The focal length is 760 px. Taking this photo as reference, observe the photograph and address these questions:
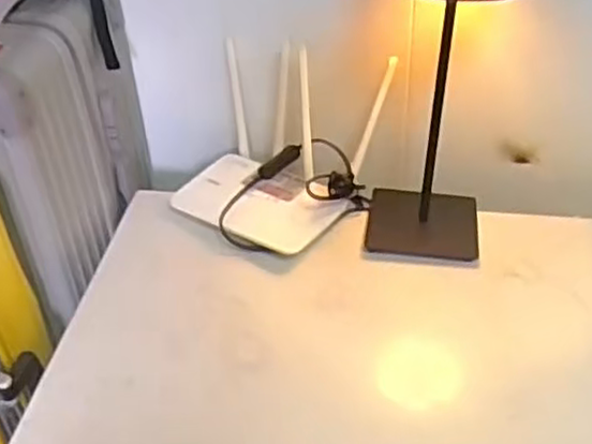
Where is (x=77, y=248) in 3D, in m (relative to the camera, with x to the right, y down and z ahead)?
(-0.253, 0.030, 0.882)

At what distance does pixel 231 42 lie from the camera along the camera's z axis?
91.0cm

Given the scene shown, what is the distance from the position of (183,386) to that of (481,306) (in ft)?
1.063

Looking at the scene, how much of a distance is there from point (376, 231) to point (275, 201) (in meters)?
0.127

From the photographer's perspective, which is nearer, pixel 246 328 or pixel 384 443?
pixel 384 443

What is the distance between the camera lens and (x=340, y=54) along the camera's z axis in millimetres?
874

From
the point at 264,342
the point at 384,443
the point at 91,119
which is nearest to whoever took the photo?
the point at 384,443

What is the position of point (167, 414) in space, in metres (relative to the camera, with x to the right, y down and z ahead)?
(-0.121, 0.181, 0.717)

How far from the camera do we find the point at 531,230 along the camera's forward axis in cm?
89.5

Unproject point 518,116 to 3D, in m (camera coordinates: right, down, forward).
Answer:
(0.271, -0.129, 0.929)

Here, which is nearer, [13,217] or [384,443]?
[384,443]

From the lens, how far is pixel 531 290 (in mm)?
831

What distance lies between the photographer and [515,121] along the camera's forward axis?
36.59 inches

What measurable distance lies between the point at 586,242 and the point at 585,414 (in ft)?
0.759

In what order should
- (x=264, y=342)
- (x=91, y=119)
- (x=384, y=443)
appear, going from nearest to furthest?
1. (x=384, y=443)
2. (x=264, y=342)
3. (x=91, y=119)

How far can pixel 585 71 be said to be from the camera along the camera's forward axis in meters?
0.913

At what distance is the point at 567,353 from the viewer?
2.533 feet

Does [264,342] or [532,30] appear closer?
[264,342]

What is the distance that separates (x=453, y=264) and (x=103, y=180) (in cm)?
42.9

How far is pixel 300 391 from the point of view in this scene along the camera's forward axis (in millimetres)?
749

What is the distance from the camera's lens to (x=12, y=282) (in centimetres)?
81.1

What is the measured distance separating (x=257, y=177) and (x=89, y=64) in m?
0.236

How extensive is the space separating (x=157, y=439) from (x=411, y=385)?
0.251m
